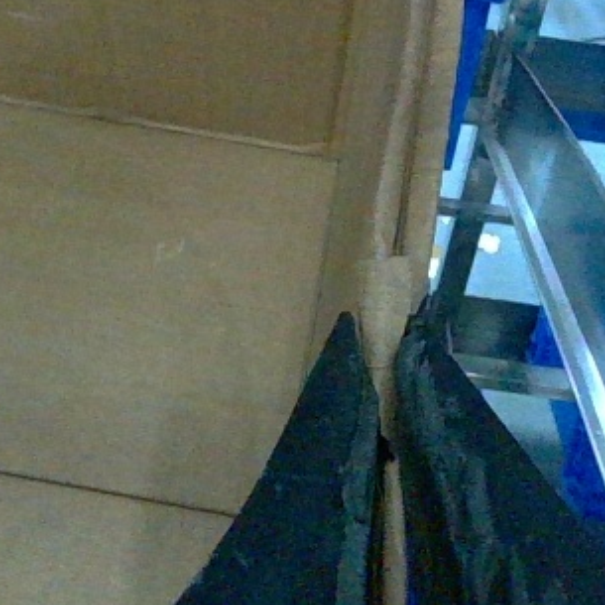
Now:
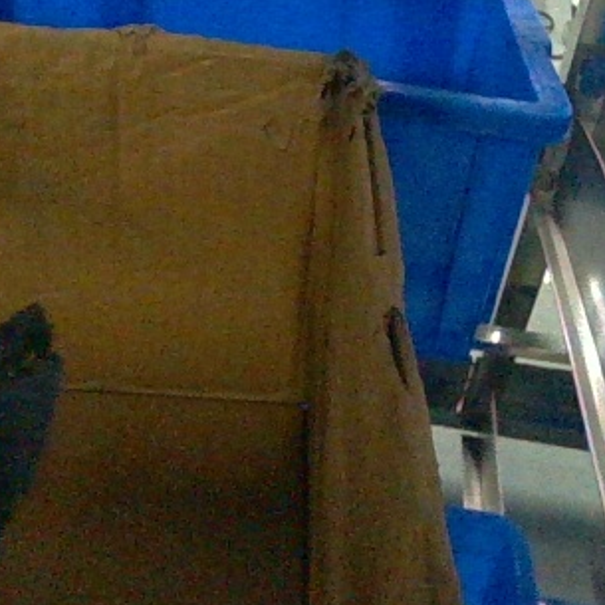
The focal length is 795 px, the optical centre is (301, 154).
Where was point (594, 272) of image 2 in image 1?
[527, 158]
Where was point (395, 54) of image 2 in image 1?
hidden
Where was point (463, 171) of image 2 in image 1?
hidden
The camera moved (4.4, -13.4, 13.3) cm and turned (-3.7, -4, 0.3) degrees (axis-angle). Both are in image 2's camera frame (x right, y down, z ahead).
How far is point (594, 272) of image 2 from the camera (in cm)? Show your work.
Match in image 1: (527, 158)
Lens distortion: small
With the camera's turn undone = (527, 158) rotated by (3.7, 4, -0.3) degrees = (589, 105)
Parallax in y = 105 - 272 = -167 px
Pixels from centre = 105 - 154 = -49 px
Depth = (focal length * move down - pixels from centre * move ahead) / parallax = (795 * (-13.4) - (-49) * 13.3) / (-167) = (-10653 - (-651.7)) / (-167) = -10001.3 / (-167) = 59.9 cm
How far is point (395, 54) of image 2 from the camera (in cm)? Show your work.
Match in image 1: hidden, so can't triangulate
Depth by eye ~ 73.1 cm
